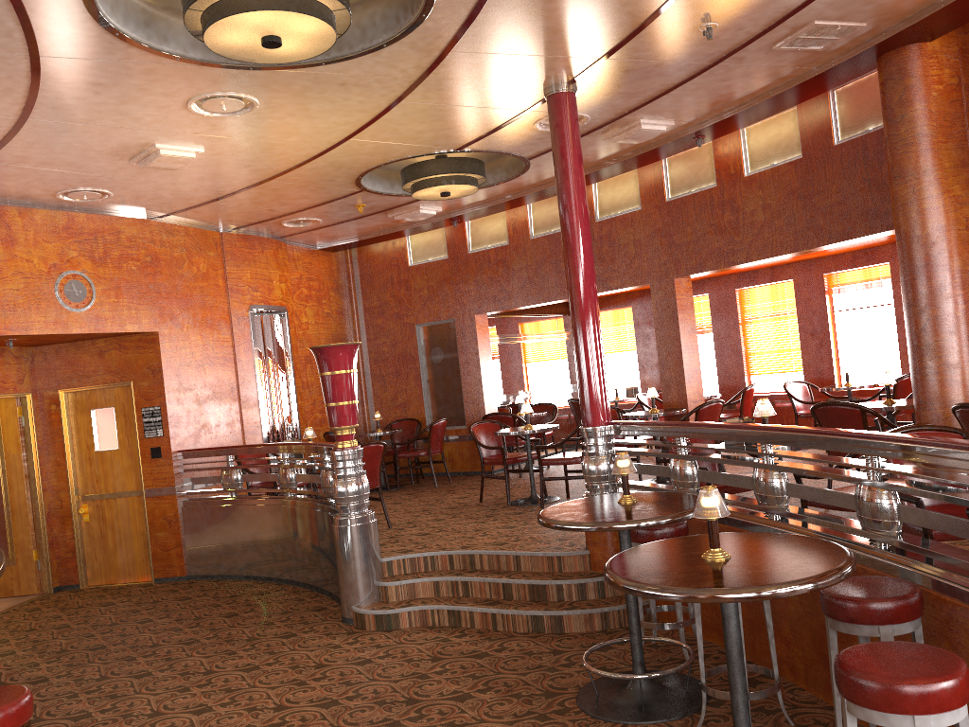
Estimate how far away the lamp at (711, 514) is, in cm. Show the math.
Opposite edges: (711, 485), (711, 564)
True size ≈ 27.8 cm
Apparent size = 564 - 485 = 79 px
Focal length ≈ 840 px
Depth = focal length * true size / apparent size = 840 * 27.8 / 79 = 295.6 cm
